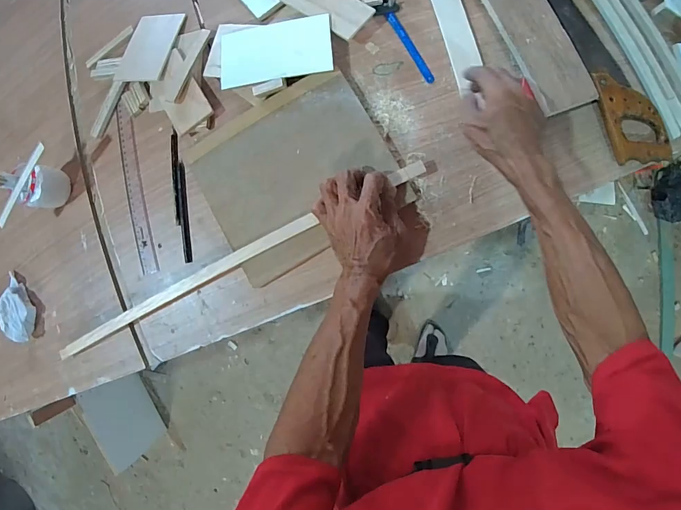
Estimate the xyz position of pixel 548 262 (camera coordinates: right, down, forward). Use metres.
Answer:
(0.200, 0.007, 0.375)

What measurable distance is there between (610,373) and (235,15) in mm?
649

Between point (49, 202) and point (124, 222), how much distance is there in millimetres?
134

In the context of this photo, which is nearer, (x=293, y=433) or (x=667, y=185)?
(x=293, y=433)

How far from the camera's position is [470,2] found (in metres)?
0.51

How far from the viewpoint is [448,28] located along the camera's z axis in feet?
1.69

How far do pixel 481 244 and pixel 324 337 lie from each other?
0.96 meters

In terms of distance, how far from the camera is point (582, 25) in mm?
483

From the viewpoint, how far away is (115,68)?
546 mm

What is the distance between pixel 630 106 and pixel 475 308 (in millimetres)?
904

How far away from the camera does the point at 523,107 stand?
38.8 cm

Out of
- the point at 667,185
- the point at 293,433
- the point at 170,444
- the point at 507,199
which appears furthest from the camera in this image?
the point at 170,444

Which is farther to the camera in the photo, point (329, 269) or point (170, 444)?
point (170, 444)

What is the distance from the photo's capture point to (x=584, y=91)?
0.48m

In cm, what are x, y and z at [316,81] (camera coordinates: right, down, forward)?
(-3.3, -22.4, 51.6)

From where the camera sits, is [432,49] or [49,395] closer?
[432,49]

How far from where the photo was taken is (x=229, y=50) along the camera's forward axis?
0.53m

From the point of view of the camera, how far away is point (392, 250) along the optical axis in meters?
0.47

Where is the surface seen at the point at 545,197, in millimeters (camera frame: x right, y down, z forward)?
(197, -56, 373)

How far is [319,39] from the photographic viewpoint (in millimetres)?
505

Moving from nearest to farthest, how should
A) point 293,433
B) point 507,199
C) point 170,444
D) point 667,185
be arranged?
point 293,433, point 507,199, point 667,185, point 170,444

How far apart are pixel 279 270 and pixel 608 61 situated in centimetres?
55.9

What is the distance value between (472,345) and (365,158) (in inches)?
37.83
